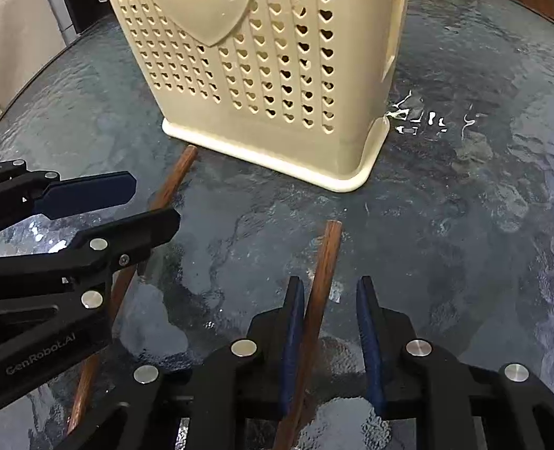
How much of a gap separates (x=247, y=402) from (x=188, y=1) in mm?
132

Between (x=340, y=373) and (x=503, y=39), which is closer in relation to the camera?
(x=340, y=373)

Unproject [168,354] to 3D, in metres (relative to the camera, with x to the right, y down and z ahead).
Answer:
(-0.050, 0.057, 0.132)

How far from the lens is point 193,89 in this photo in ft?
0.502

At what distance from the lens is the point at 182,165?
17.6 cm

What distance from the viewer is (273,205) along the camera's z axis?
0.536 ft

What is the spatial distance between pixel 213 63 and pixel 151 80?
0.179 feet

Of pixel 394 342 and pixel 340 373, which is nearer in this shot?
pixel 394 342

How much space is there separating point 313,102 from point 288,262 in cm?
7.0

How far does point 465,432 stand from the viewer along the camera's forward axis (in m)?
0.046

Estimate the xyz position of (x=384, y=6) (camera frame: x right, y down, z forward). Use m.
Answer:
(0.030, -0.067, 0.079)

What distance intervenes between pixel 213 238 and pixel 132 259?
0.048m

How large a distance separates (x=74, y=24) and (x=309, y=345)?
111.7 cm

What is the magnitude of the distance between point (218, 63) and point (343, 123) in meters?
0.059

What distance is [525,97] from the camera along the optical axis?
0.185m

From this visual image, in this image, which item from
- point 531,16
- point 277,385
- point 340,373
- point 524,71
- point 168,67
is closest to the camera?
point 277,385

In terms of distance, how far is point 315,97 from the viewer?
4.59 inches

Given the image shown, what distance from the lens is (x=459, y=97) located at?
0.190 m

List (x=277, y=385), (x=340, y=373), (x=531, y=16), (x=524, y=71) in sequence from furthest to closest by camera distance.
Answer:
(x=531, y=16), (x=524, y=71), (x=340, y=373), (x=277, y=385)

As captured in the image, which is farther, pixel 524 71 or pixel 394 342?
pixel 524 71

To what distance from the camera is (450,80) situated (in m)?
0.200

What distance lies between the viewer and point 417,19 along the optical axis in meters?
0.255

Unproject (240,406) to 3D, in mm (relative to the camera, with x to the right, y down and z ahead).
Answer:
(-9, 41, 65)
